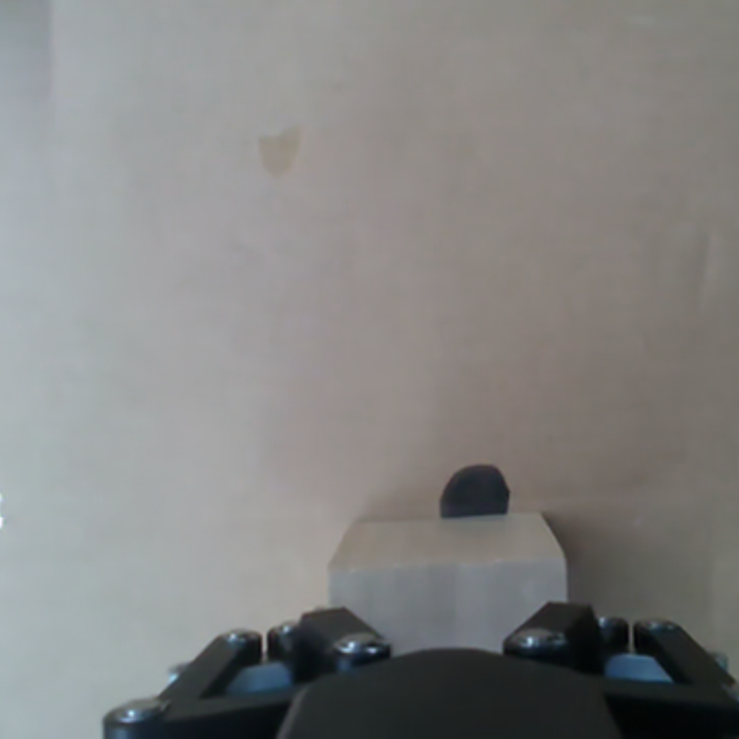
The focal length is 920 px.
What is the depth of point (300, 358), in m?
0.288
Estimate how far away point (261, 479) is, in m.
0.289
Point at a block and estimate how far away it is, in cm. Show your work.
Position in the image: (442, 577)
Endpoints: (329, 591), (564, 578)
Size in pixels = √((564 − 329)² + (591 − 578)²) = 235 px
Physical size ≈ 5.1 cm
Depth = focal length × physical size / size in pixels = 920 × 5.1 / 235 = 20.0 cm
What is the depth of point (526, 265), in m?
0.289
